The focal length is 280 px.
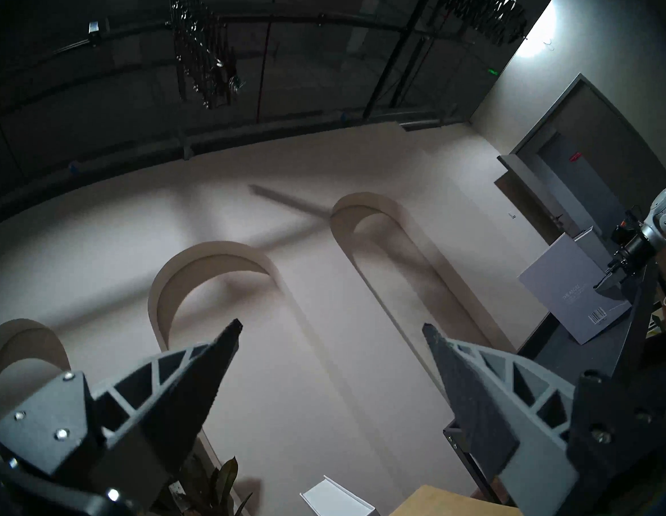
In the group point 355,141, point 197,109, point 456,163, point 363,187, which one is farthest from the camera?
point 456,163

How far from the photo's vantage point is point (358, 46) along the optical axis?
3.044m

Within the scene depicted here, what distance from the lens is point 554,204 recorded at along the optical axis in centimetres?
319.1

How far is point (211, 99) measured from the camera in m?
0.969

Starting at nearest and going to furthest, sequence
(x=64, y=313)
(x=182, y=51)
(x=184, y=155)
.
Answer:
(x=182, y=51)
(x=64, y=313)
(x=184, y=155)

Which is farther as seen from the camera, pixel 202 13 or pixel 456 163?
pixel 456 163

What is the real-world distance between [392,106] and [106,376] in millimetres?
4591

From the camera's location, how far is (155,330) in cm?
146.5

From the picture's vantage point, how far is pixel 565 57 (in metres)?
2.637

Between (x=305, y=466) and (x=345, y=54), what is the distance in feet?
13.016

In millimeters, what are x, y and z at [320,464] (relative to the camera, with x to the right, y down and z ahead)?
(-73, 1180, 1452)

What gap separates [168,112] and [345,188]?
6.585 ft

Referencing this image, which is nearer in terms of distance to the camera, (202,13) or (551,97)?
(202,13)

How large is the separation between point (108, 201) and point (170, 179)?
0.452m

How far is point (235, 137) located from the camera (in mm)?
2285

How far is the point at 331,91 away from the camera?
3.436 metres

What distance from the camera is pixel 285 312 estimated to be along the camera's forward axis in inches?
72.98

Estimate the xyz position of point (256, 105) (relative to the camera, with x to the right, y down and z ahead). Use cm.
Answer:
(-93.1, -185.3, 323.4)

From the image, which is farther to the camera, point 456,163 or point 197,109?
point 456,163

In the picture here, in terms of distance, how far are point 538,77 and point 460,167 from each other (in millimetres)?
1659

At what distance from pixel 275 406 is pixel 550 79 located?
465.8 centimetres

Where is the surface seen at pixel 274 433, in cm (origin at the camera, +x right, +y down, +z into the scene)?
(-33.7, 100.0, 147.9)

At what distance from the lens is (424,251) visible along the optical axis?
2.411 meters
